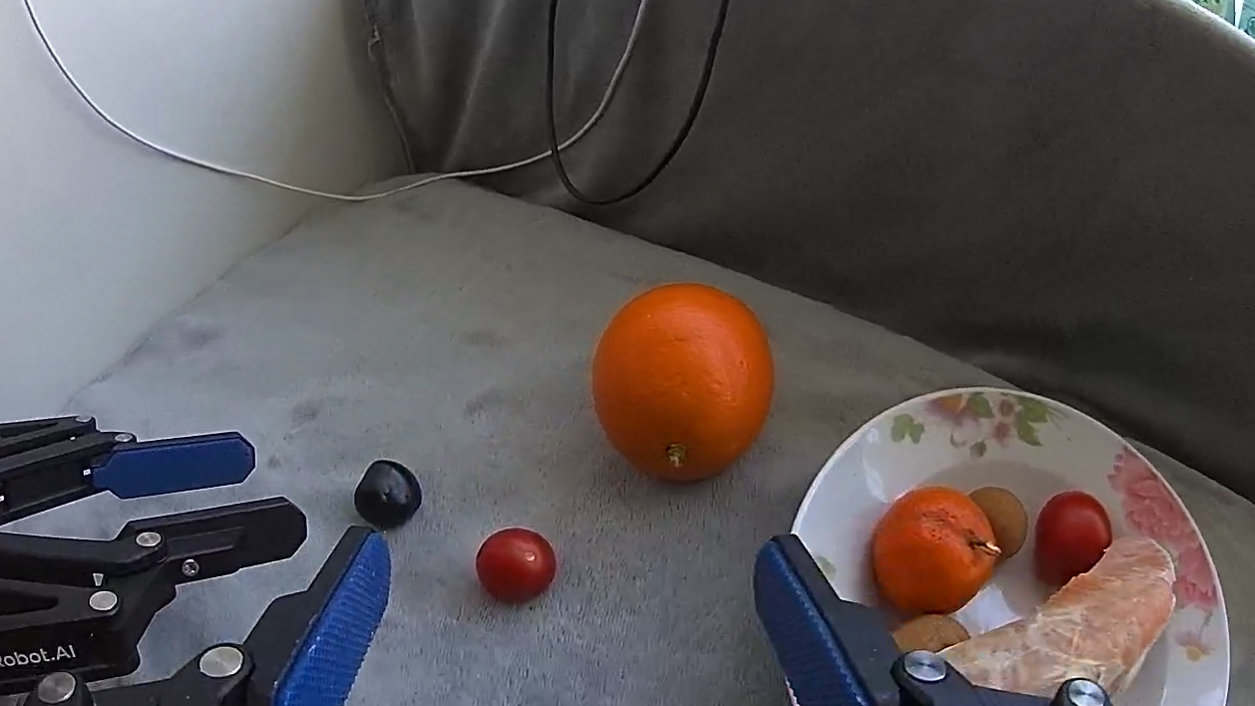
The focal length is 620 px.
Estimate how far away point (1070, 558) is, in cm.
14.8
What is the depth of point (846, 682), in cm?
6.9
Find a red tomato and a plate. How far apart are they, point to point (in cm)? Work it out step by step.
Red tomato: at (515, 562), depth ≈ 18.2 cm
Plate: at (1031, 446), depth ≈ 18.1 cm
Gap across the image ≈ 19.1 cm
Depth gap = 18.2 - 18.1 = 0.1 cm
Straight-line distance = sqrt(gap across the image^2 + depth gap^2) = sqrt(19.1^2 + 0.1^2) = 19.1 cm
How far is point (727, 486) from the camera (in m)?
0.213
